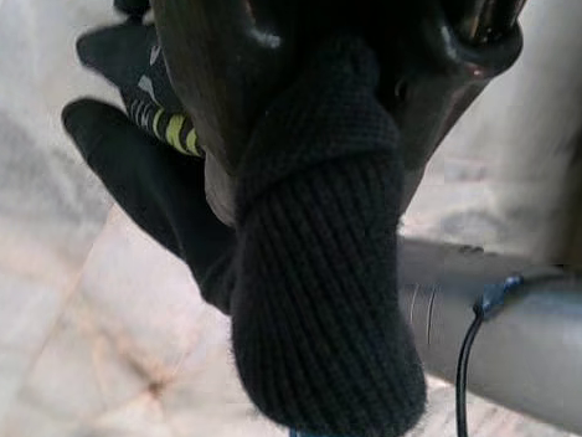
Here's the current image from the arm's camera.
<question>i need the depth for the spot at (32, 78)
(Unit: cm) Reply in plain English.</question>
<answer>It's about 68.8 cm away.</answer>
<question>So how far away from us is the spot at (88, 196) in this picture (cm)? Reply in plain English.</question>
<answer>Roughly 76.9 cm from the viewpoint.</answer>
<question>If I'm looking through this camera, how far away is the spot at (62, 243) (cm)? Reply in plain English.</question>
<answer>Close to 77.3 cm.</answer>
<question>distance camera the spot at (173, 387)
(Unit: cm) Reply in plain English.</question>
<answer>Maybe 92.7 cm.</answer>
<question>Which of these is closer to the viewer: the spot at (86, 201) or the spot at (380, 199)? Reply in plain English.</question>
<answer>It looks like the spot at (380, 199) is nearer.</answer>
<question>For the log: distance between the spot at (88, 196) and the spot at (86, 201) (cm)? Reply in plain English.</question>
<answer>Somewhere around 0.9 cm.</answer>
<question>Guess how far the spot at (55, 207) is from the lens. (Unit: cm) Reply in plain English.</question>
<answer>75.2 cm or so.</answer>
